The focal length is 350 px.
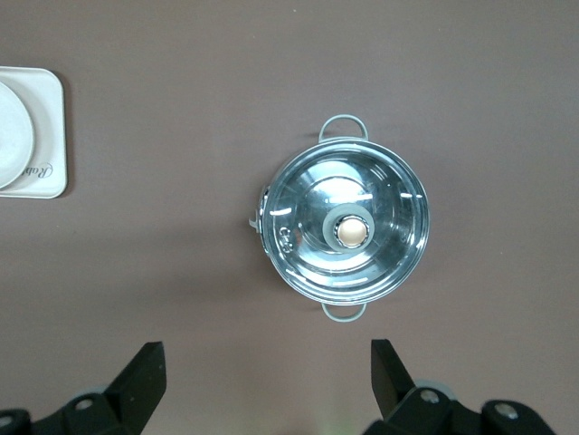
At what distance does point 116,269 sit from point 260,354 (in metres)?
0.313

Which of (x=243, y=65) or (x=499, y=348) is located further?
(x=499, y=348)

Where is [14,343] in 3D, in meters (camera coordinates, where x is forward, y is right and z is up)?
(0.667, -0.534, -0.240)

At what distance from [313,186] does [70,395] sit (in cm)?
62.7

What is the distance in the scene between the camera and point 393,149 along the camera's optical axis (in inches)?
24.13

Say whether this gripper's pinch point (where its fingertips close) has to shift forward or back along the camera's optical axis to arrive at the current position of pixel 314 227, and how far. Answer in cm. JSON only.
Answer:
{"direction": "forward", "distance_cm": 41.2}

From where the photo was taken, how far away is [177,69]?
59.5 cm

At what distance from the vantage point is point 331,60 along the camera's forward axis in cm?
59.2

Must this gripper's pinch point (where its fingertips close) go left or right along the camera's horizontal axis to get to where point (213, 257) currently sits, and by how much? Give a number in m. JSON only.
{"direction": "left", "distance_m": 0.132}

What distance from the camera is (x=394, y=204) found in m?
0.541

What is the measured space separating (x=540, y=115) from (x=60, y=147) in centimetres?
84.2

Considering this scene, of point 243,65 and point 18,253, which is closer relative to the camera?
point 243,65

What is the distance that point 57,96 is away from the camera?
0.597 metres

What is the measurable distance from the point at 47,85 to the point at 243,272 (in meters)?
0.467

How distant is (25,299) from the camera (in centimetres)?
65.4

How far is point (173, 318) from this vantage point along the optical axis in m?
0.659

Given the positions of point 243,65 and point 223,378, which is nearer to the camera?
point 243,65

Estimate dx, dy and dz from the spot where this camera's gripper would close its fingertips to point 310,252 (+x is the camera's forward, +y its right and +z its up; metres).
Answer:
(0.407, 0.042, 0.005)

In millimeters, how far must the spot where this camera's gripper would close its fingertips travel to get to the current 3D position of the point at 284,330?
520

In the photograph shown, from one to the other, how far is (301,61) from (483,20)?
0.312m

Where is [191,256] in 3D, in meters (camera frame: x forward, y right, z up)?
(0.642, -0.184, -0.068)

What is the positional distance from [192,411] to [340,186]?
0.526 meters

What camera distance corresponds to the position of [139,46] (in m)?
0.589

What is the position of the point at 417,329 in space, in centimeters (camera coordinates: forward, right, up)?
(65.9, 23.8, -20.9)

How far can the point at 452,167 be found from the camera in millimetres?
617
